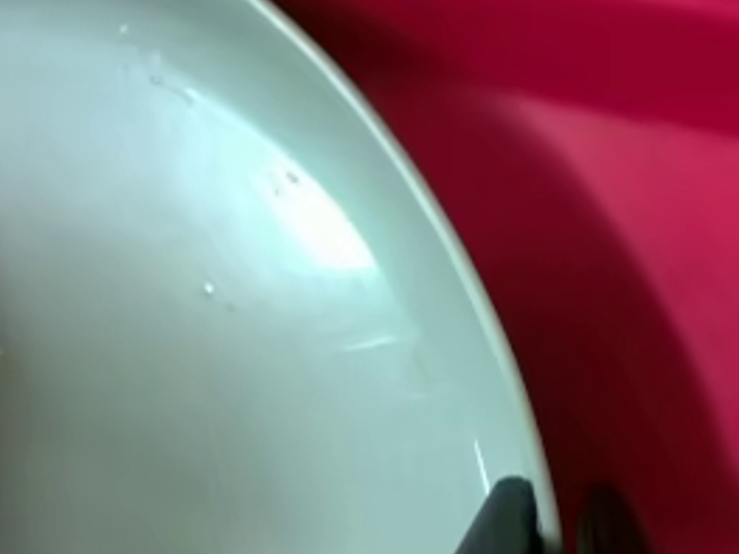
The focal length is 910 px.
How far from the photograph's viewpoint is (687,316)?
97 millimetres

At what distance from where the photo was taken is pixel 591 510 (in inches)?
3.28

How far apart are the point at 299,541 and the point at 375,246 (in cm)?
3.8

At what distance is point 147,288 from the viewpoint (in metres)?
0.126

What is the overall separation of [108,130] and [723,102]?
0.078 meters

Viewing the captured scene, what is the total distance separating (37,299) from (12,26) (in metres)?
0.037

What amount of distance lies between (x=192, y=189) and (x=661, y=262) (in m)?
0.060

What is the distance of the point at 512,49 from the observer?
3.88 inches

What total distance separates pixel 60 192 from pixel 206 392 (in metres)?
0.033

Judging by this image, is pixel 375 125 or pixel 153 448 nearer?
pixel 375 125

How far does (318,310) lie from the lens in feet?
0.380

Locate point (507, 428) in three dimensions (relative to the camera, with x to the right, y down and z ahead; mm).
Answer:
(15, 17, 102)

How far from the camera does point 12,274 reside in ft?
0.441

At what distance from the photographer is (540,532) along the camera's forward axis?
0.285ft

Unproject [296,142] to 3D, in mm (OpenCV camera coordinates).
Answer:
(-8, -17, 114)

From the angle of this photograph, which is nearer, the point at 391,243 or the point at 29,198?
the point at 391,243

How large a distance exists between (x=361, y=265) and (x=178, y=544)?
0.144 ft

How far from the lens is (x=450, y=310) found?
0.106 meters

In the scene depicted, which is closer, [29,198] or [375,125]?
[375,125]

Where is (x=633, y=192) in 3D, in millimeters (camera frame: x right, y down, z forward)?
(30, -9, 99)

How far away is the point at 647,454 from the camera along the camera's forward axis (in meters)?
0.100
